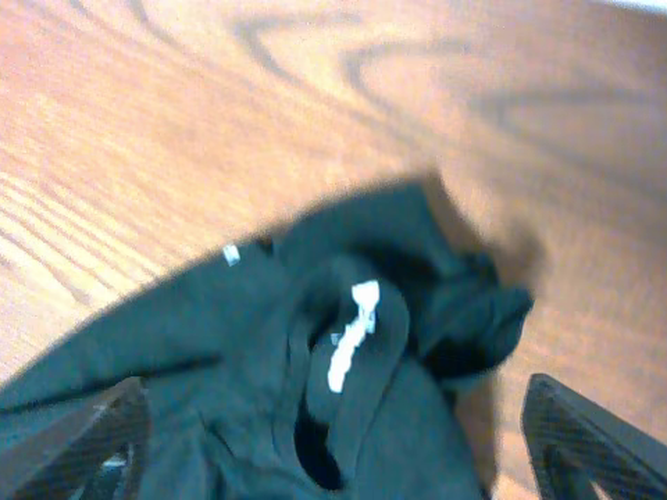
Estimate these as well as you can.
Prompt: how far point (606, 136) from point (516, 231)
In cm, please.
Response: I get 8.8cm.

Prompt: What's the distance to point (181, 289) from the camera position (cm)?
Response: I'd estimate 32.8cm.

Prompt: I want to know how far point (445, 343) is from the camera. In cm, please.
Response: Roughly 28.3cm.

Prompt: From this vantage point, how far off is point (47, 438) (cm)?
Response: I'd estimate 7.5cm.

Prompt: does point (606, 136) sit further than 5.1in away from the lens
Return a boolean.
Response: True

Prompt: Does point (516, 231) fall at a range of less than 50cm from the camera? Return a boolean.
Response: True

